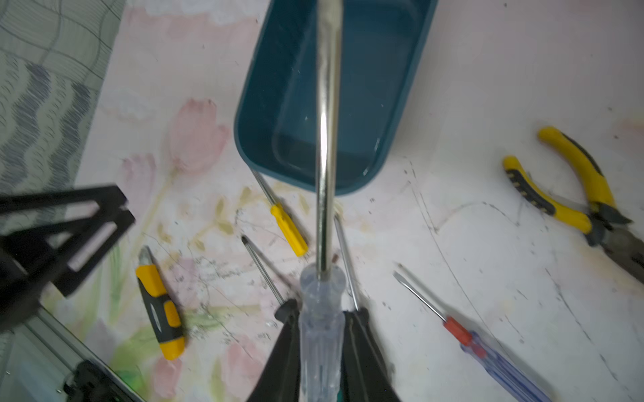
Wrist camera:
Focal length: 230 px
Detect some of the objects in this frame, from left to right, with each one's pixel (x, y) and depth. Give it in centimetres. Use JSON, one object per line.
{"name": "yellow utility knife", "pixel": [163, 315], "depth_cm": 30.9}
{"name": "yellow screwdriver", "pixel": [291, 234], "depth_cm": 26.6}

